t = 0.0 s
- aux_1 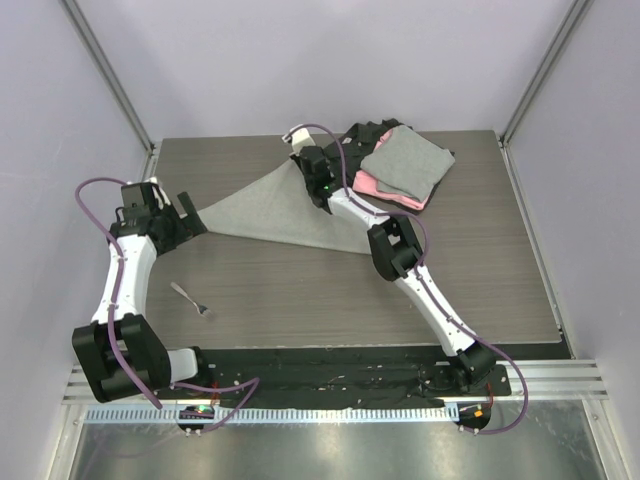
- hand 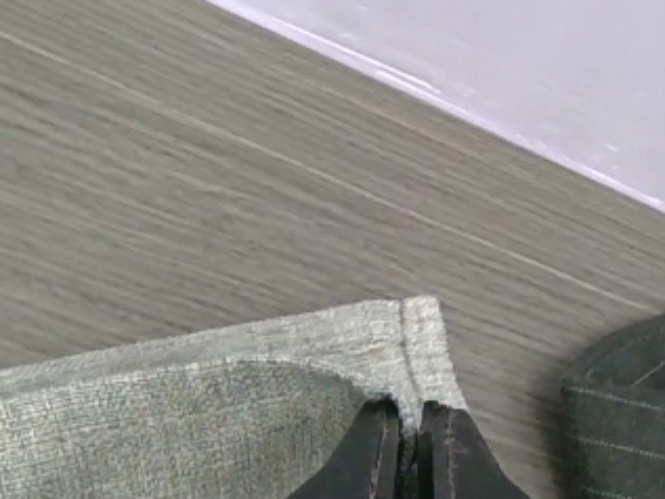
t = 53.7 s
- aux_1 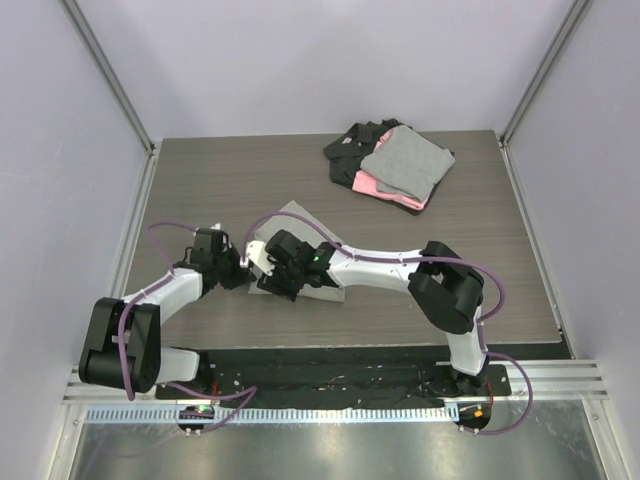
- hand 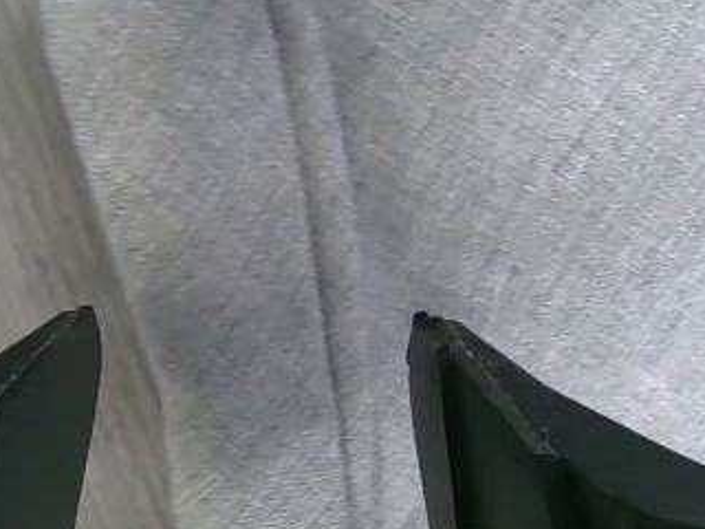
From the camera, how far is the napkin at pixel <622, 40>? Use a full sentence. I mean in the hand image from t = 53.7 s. From the lens, the napkin at pixel <622, 40> is about 18.8 centimetres away.
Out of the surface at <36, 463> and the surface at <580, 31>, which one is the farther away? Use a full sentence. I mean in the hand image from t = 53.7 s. Between the surface at <36, 463> and the surface at <580, 31>, the one lying at greater depth is the surface at <580, 31>.
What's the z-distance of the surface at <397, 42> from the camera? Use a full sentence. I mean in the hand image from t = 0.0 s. The distance from the camera to the surface at <397, 42> comes out to 24.8 centimetres.
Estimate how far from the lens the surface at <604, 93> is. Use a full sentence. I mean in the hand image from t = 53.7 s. The distance from the camera to the surface at <604, 93> is 19.1 centimetres.
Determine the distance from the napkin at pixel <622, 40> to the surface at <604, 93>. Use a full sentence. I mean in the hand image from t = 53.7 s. The napkin at pixel <622, 40> and the surface at <604, 93> are 1.2 centimetres apart.
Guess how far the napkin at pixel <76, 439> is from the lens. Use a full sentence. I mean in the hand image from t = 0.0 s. The distance from the camera to the napkin at pixel <76, 439> is 17.2 centimetres.
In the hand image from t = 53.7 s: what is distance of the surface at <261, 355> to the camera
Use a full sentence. In camera coordinates, the surface at <261, 355> has a depth of 17.9 centimetres.
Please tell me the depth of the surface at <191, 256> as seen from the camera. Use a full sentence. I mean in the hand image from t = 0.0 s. The camera is separated from the surface at <191, 256> by 21.1 centimetres.
